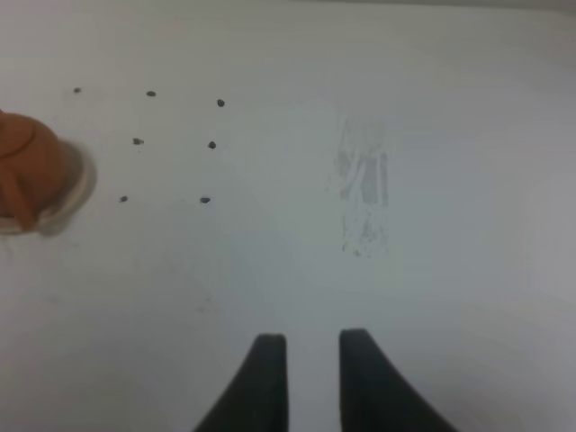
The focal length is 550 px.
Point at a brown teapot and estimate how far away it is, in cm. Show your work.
Pixel: (32, 161)
Endpoints: (33, 119), (33, 228)
Size in pixels = 228 − 119 = 109 px
True size ≈ 8.7 cm
Distance from the camera = focal length × true size / size in pixels = 550 × 8.7 / 109 = 43.9 cm
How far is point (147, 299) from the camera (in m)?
0.414
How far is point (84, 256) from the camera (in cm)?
43.7
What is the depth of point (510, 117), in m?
0.544
